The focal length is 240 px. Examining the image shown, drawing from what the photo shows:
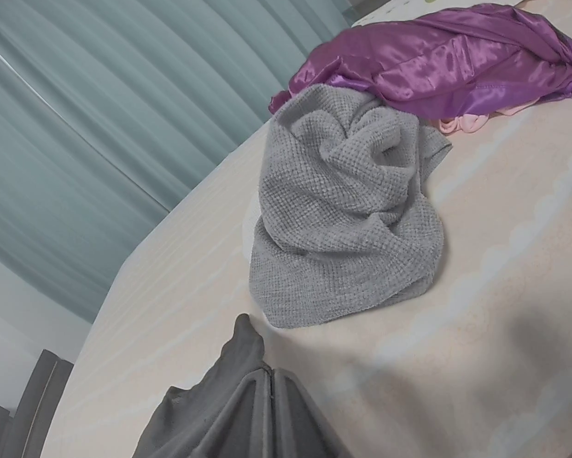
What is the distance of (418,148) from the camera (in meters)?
0.20

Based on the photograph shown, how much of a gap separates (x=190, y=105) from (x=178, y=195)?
0.55 m

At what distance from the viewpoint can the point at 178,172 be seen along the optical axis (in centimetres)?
134.8

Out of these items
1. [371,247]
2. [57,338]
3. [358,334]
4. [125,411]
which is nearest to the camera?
[371,247]

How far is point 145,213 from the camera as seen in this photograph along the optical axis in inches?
56.72

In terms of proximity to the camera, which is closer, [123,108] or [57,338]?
[123,108]

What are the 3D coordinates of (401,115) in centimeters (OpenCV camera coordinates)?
(10.2, -10.0, 19.2)

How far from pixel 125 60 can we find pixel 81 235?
4.159 ft

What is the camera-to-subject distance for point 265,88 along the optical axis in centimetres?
122.3

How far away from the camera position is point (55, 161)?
3.713 ft

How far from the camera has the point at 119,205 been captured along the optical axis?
1.38 metres

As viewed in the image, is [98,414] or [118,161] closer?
[98,414]

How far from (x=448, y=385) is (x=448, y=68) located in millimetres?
265

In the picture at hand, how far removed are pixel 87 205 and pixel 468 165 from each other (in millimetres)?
1918

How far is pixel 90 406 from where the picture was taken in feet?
1.06

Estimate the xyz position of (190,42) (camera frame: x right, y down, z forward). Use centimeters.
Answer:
(-47.3, -98.6, 101.4)

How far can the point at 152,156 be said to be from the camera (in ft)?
4.18

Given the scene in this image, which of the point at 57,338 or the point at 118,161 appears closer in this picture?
the point at 118,161

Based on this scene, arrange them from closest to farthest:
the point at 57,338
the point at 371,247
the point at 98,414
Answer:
1. the point at 371,247
2. the point at 98,414
3. the point at 57,338

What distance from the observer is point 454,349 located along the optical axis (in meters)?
0.10

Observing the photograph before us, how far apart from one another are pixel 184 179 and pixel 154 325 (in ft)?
3.88

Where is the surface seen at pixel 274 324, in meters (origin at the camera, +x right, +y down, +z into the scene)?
(-0.009, 0.078, 0.187)

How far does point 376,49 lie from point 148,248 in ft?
3.47
